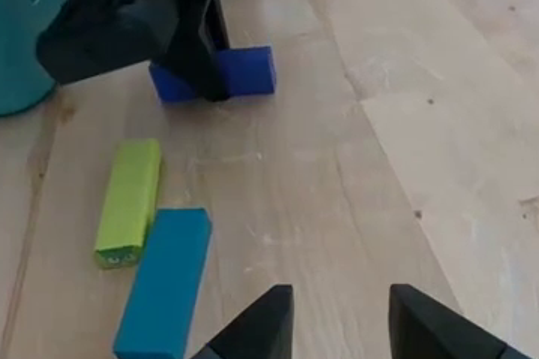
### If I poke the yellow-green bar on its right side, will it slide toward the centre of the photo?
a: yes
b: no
b

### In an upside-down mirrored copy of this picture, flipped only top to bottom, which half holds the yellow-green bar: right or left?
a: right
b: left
b

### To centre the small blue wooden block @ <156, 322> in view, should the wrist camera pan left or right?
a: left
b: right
a

